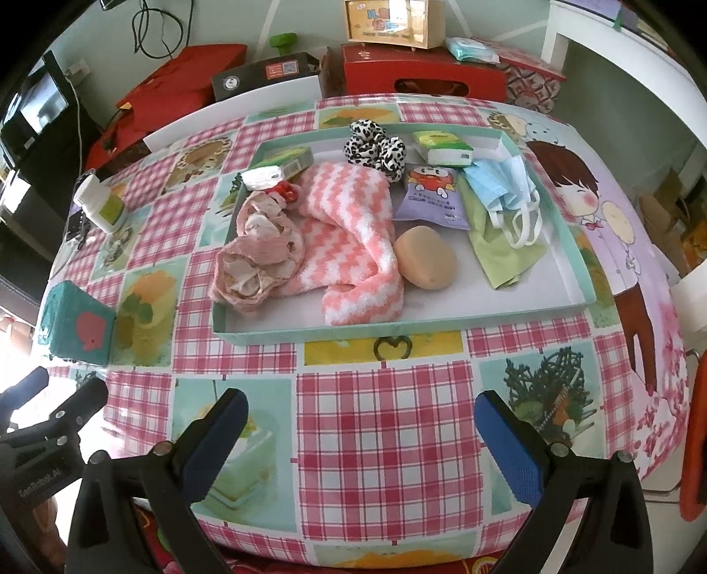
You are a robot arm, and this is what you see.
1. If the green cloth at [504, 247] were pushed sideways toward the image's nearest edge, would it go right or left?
Right.
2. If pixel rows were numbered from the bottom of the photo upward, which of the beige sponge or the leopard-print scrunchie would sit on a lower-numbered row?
The beige sponge.
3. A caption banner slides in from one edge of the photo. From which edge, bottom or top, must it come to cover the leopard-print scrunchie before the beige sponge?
Top.
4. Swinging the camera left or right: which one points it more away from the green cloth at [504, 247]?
Left.
